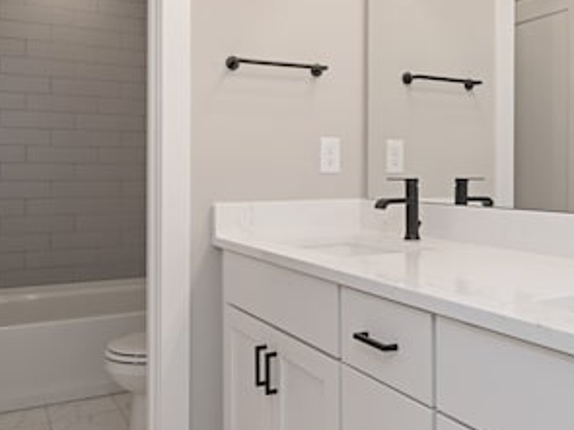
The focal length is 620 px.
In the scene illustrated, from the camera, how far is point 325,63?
2.12 m

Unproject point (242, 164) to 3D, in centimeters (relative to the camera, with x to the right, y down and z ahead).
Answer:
(-14, -17, 201)

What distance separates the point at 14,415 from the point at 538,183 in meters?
2.44

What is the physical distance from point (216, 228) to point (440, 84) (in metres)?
0.86

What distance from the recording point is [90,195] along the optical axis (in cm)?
384

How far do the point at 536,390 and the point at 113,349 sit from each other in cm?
190

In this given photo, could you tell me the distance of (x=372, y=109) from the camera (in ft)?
7.12

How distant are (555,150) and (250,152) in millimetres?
929

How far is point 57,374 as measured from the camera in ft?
9.87

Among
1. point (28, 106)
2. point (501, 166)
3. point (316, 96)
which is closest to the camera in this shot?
point (501, 166)

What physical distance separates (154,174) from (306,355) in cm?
77

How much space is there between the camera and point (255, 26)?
1.98 m

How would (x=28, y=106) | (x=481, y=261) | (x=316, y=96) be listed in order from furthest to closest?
(x=28, y=106) → (x=316, y=96) → (x=481, y=261)

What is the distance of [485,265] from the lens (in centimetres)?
142

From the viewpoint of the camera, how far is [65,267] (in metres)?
3.78

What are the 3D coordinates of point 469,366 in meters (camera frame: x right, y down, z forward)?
(0.29, 0.23, 0.99)

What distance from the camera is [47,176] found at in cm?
371

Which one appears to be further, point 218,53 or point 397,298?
point 218,53

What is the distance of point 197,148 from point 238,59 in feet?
1.03

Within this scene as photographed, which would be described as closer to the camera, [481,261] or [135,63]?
[481,261]

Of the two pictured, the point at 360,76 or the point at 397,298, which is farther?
the point at 360,76

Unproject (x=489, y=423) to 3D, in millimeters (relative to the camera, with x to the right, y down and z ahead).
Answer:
(307, 311, 958)

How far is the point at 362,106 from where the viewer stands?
7.22ft
